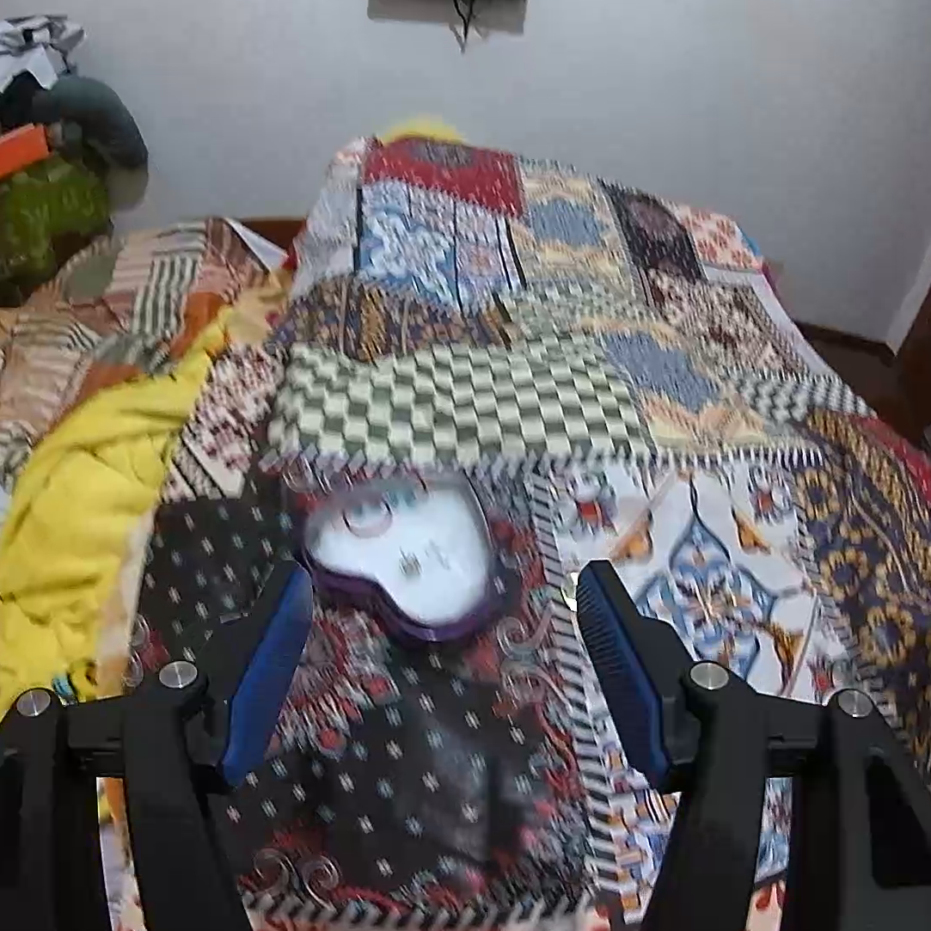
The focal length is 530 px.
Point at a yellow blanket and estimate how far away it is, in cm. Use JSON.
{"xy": [99, 469], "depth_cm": 35.0}
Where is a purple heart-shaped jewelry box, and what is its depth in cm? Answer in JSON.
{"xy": [408, 562], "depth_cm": 26.2}
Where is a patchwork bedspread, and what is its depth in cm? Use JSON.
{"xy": [615, 364], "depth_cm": 41.8}
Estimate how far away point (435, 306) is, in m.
0.580
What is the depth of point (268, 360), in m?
0.409
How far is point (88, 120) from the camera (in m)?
0.999
